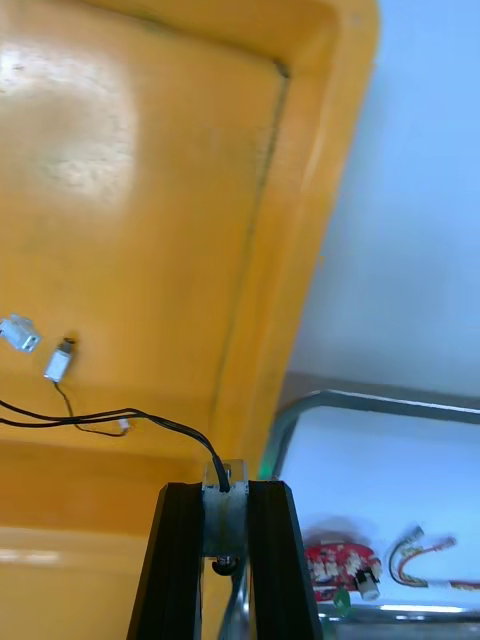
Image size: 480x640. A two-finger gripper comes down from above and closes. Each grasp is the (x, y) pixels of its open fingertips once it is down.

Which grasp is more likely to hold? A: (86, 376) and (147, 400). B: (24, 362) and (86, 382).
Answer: B

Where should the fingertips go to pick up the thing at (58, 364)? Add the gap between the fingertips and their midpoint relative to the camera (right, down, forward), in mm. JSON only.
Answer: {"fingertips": [[38, 347], [85, 368]], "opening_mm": 32, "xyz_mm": [-108, 31, 252]}

